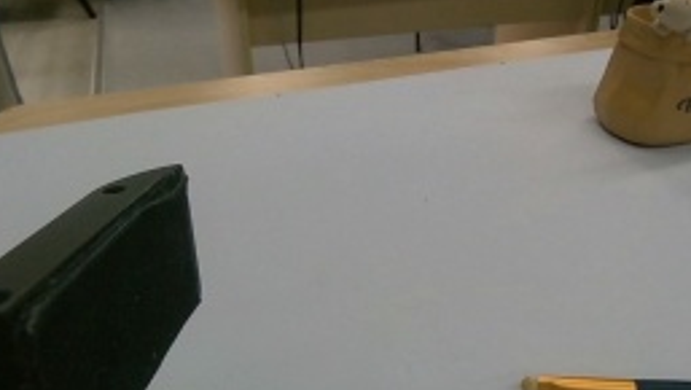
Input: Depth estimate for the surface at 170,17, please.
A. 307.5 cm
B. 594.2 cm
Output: A
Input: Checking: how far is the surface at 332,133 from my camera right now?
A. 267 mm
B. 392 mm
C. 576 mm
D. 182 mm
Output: B
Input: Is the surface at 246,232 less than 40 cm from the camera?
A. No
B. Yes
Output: B
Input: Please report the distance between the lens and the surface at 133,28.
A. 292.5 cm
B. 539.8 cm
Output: A
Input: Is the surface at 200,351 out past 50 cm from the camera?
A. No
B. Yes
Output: A
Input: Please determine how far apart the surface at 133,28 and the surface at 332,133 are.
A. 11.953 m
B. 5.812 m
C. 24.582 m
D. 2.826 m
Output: D
